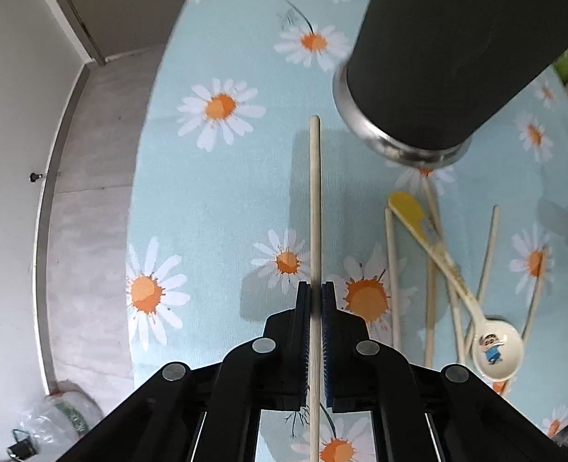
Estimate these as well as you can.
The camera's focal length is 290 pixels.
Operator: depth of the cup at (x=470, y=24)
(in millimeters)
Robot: 73 millimeters or so.
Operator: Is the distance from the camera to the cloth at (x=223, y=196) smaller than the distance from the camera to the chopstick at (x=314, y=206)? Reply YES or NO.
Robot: NO
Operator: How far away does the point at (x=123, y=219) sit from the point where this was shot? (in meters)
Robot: Somewhere near 1.076 meters.
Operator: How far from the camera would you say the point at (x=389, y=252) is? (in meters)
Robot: Depth: 0.167 meters.
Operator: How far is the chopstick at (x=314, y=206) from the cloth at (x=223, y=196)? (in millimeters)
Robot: It comes to 62 millimeters.
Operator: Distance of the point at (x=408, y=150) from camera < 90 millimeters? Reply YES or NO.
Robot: NO
